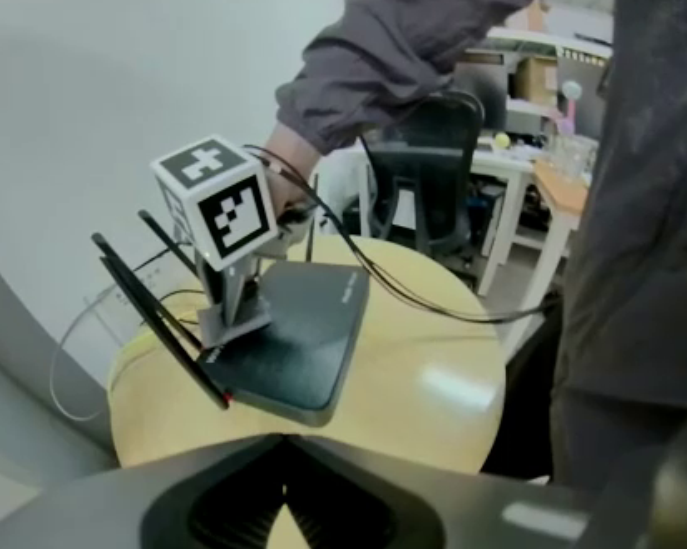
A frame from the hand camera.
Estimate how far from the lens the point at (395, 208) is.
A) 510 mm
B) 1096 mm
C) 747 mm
B
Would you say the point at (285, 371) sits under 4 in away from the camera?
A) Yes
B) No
B
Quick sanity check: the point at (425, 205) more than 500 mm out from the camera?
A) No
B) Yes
B
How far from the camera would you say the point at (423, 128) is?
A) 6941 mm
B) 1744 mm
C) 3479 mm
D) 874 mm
D
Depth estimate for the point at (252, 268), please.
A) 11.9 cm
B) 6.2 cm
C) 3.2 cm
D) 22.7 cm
D
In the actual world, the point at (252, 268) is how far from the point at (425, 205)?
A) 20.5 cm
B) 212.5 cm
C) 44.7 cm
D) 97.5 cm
D
